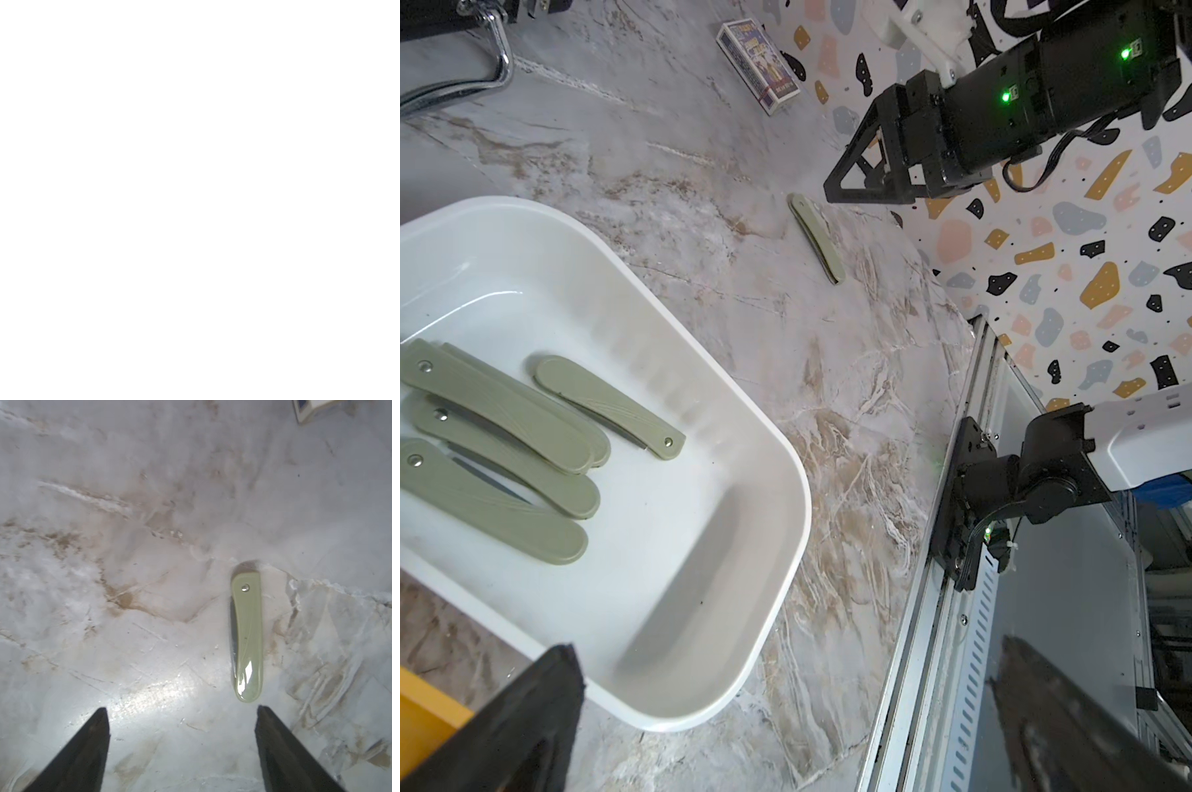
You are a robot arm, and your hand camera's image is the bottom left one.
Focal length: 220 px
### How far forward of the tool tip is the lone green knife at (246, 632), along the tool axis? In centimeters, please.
approx. 7.8cm

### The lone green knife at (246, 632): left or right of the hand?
right

